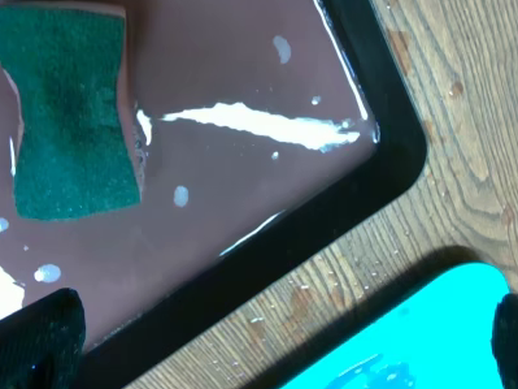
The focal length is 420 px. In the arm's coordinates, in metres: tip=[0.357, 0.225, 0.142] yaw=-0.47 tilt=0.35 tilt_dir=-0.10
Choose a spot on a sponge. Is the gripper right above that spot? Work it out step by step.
Sponge: pixel (57, 44)
Going straight down, the gripper lands at: (199, 142)
Error right in the image ≈ -0.057 m
Error up in the image ≈ 0.052 m
Image right, in the arm's axes = (cos(yaw), sin(yaw)) = (cos(-0.47), sin(-0.47)) = (0.892, -0.453)
Image up, in the arm's axes = (-sin(yaw), cos(yaw)) = (0.453, 0.892)
Move = error right × image right + error up × image up = -0.057 × (0.892, -0.453) + 0.052 × (0.453, 0.892) = (-0.027, 0.072) m
New position = tip + move = (0.357, 0.225) + (-0.027, 0.072) = (0.330, 0.297) m
Length of the move = √((-0.027)² + 0.072²) = 0.077 m
Lined up (within 0.02 m)? 0.077 ≥ 0.02, so no
